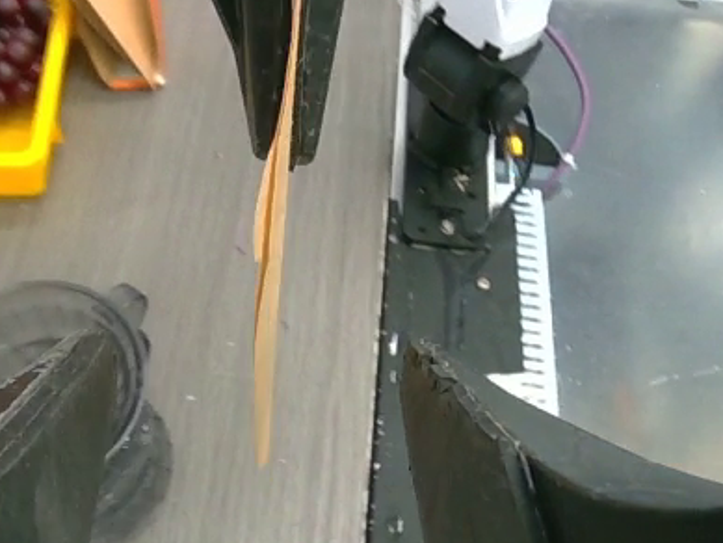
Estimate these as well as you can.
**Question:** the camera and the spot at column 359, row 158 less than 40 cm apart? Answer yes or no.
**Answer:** No

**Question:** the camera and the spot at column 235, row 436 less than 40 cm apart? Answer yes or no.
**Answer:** No

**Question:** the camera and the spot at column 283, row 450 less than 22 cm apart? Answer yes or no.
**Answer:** No

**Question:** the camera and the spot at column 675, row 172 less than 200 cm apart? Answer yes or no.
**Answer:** Yes

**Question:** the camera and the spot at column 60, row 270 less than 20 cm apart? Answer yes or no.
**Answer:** No

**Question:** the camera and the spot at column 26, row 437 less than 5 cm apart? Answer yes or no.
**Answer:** No

